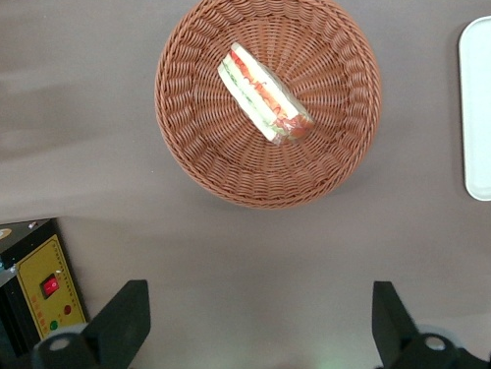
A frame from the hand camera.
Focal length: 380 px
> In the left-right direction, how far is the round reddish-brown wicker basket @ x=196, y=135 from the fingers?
12.2 cm to the left.
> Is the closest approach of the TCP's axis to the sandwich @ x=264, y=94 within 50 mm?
No.
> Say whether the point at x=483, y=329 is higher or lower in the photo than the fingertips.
Lower.
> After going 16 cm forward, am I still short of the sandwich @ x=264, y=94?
Yes.
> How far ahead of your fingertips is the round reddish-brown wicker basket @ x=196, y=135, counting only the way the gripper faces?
39.2 cm.
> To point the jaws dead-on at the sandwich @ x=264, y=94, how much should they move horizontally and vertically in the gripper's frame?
1.8 cm to the left; 8.5 cm up.
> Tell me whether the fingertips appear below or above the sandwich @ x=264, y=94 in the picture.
Below.
